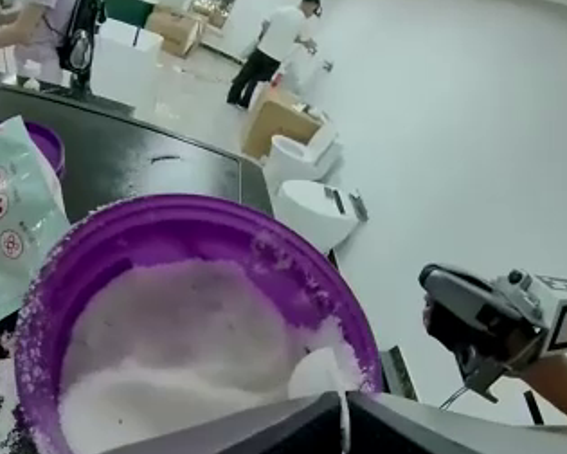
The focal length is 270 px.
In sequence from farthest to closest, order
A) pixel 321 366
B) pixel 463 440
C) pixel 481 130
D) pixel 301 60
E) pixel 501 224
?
1. pixel 301 60
2. pixel 481 130
3. pixel 501 224
4. pixel 321 366
5. pixel 463 440

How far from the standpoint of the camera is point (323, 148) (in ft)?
8.252

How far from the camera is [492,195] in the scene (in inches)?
47.14

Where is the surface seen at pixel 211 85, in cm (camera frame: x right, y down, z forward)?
(-106.1, -201.2, 373.7)

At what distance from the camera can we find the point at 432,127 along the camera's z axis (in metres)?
1.707

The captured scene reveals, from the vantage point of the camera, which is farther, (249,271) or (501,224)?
(501,224)

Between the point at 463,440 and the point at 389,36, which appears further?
the point at 389,36

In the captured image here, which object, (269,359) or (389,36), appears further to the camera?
(389,36)

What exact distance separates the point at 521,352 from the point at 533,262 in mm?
1165

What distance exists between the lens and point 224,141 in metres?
2.884

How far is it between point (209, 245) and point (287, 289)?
2.31 inches

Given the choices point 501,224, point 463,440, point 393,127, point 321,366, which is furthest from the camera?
point 393,127

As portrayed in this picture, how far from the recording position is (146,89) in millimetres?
2897

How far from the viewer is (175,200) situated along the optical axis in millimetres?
147

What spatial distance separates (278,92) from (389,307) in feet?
8.007

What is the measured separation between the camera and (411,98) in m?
1.991

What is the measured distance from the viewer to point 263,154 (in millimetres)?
2925

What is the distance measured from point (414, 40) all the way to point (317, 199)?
183.7 centimetres

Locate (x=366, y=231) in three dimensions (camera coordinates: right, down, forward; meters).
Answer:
(0.619, 0.028, 1.972)

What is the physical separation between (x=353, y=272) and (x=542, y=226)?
1279 mm

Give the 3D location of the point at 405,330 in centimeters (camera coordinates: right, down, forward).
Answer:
(70.1, 60.1, 138.6)

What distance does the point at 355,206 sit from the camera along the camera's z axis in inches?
83.67

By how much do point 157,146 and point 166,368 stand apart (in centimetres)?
40.0
